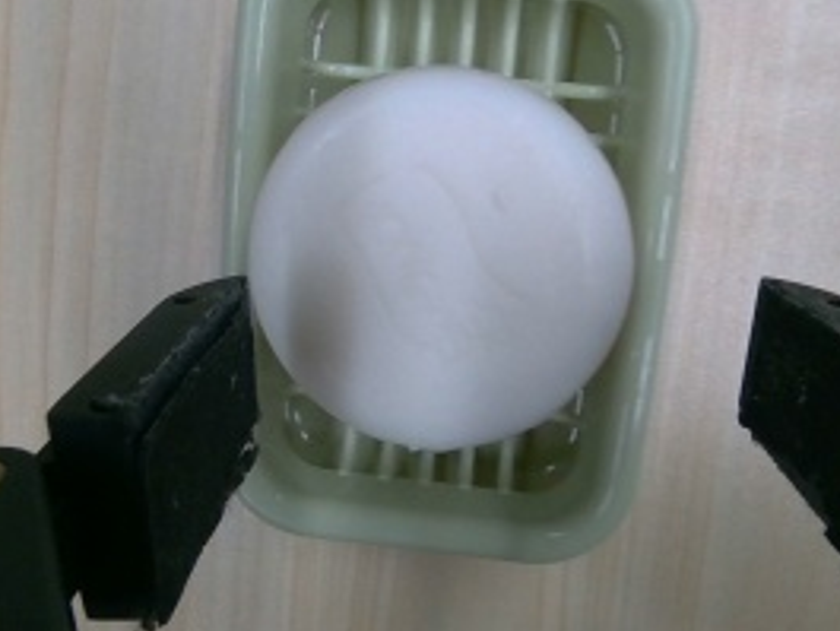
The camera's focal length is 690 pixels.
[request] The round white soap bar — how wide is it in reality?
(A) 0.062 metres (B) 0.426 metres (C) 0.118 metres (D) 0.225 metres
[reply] A
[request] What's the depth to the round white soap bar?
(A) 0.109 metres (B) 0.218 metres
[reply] A
